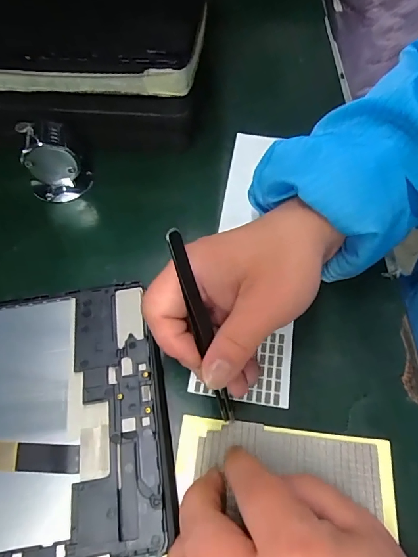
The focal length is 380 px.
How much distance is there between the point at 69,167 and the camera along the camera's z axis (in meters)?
0.317

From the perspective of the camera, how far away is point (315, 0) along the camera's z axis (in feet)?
1.828

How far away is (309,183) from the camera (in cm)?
21.5

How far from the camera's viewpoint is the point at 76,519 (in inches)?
7.35

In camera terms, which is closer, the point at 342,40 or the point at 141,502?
the point at 141,502

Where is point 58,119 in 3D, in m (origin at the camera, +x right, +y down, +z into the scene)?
(-0.134, -0.142, 0.343)

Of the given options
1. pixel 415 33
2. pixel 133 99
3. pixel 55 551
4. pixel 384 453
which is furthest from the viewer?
pixel 415 33

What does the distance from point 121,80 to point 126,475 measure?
0.923ft

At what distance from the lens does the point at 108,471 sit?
19.7cm

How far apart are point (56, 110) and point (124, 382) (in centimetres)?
25.1

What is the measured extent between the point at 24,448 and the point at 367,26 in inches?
28.94

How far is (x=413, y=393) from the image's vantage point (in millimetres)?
240

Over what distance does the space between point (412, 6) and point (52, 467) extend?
765mm

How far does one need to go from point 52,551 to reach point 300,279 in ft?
0.595

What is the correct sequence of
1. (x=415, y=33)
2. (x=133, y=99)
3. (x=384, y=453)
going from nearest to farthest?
(x=384, y=453) < (x=133, y=99) < (x=415, y=33)

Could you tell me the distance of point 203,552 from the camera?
0.532ft

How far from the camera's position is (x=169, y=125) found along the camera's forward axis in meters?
0.338

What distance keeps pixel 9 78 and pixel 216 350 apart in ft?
0.935

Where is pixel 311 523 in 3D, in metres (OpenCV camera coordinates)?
(0.041, 0.099, 0.155)

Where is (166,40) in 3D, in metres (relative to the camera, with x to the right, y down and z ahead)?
(-0.032, -0.180, 0.290)

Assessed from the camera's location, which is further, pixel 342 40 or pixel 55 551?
pixel 342 40

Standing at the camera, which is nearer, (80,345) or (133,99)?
(80,345)

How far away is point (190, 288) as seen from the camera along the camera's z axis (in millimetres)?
206
